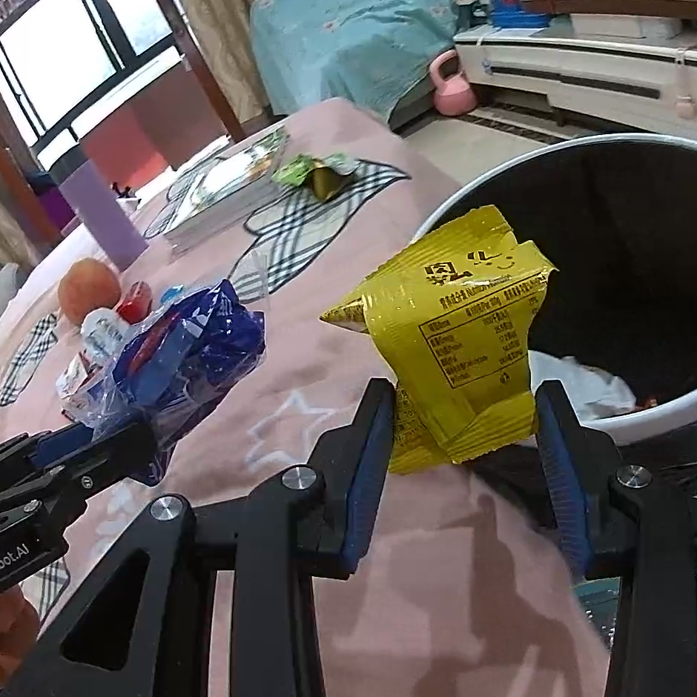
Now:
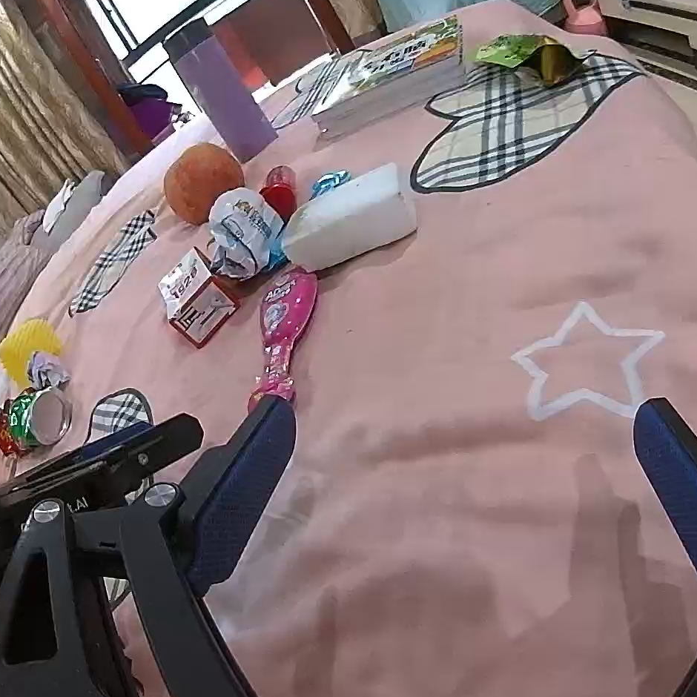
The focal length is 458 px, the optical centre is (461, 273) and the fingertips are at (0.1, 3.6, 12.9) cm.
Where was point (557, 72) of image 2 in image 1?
[327, 189]
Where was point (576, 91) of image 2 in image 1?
[342, 204]
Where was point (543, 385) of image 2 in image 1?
[257, 449]
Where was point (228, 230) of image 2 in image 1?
[94, 342]
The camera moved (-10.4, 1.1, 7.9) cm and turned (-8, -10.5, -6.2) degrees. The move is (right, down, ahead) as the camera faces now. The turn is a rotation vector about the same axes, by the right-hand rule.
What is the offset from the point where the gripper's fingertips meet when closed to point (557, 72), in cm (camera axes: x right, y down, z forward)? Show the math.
Same point in image 1: (327, 189)
Lens distortion: too large to triangulate
Depth by eye ≈ 30.9 cm
Right of the camera ≈ 7.1 cm
Down from the camera ≈ -14.8 cm
Offset = (right, down, depth) − fingertips = (7.1, -14.8, 30.9) − (0.1, 3.6, 12.9) = (7.0, -18.4, 18.0) cm
Between the fingers? no
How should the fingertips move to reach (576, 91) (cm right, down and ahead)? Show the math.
Same point in image 1: (342, 204)
Lens distortion: too large to triangulate
Depth by eye ≈ 30.4 cm
Right of the camera ≈ 8.3 cm
Down from the camera ≈ -13.1 cm
Offset = (right, down, depth) − fingertips = (8.3, -13.1, 30.4) − (0.1, 3.6, 12.9) = (8.2, -16.7, 17.5) cm
Between the fingers? no
